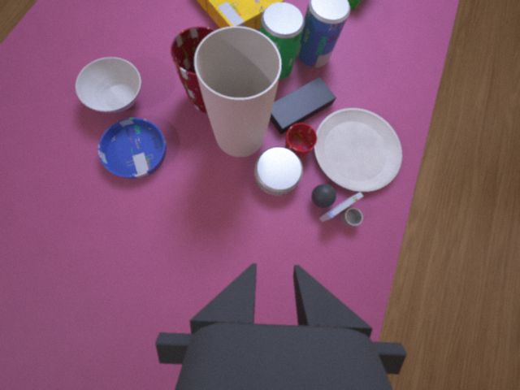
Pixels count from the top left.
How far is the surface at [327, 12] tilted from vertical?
About 90°
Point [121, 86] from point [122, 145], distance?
About 12.0 centimeters
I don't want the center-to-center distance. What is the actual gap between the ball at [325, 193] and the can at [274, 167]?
About 2.9 centimeters
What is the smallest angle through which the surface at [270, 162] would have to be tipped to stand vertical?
About 90°
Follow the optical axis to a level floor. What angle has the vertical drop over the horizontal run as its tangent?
About 76°
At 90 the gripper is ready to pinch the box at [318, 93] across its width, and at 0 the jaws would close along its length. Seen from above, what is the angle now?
About 36°
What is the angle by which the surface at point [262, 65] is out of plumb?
About 1°
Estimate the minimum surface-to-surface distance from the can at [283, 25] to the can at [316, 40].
About 1.6 centimeters
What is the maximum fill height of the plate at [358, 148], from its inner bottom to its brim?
About 1.1 centimeters
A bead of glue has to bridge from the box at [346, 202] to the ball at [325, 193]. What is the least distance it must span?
About 0.7 centimeters
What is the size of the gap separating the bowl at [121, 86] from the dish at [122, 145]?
About 1.4 centimeters
